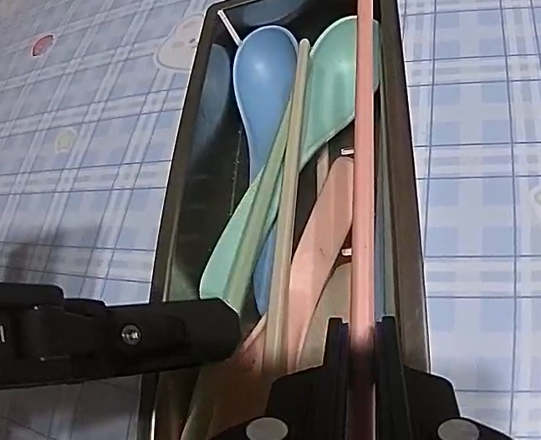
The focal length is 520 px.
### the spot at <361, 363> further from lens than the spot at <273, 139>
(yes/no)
No.

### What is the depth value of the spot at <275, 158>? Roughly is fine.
206 mm.

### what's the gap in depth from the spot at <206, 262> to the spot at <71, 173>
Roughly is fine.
98 mm.

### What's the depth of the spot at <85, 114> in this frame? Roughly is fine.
324 mm.

